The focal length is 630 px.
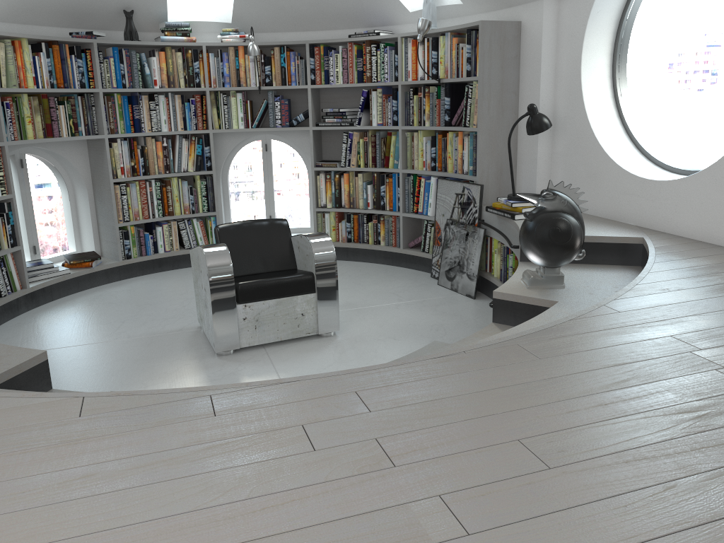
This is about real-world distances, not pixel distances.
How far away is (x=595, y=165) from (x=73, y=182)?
4.42 m

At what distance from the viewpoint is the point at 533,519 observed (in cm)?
123

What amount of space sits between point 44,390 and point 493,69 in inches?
144

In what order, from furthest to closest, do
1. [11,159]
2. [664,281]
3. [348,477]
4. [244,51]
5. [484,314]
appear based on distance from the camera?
[11,159], [244,51], [484,314], [664,281], [348,477]

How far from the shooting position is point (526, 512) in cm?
124

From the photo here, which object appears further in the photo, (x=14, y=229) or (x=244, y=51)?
(x=244, y=51)

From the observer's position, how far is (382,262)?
592 cm

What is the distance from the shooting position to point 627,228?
12.7ft

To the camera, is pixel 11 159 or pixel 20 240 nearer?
pixel 20 240

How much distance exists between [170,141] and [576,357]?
468 centimetres

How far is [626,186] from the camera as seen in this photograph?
4.01m

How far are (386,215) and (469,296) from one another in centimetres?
142

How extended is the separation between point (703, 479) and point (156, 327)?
3746 mm

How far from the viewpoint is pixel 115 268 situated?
5.55m

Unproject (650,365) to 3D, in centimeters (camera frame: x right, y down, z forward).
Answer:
(88, 34, 191)

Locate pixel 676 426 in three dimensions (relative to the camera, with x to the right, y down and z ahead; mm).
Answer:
(780, 431, 1552)

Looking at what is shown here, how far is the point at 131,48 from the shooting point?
18.5ft

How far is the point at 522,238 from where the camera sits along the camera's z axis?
3261 millimetres

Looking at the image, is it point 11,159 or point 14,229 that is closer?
point 14,229

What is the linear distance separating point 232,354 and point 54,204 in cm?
2303

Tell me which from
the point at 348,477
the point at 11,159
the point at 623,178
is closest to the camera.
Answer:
the point at 348,477

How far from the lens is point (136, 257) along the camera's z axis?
18.7ft

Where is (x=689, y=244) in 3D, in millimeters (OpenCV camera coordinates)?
(1781, -42, 3413)
